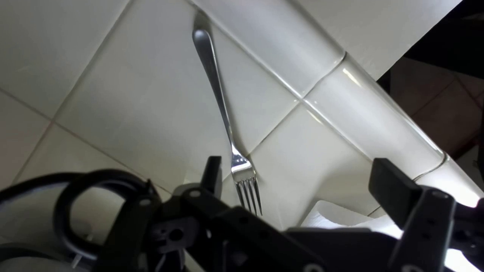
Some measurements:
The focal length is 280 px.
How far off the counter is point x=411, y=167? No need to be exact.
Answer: 0.00 m
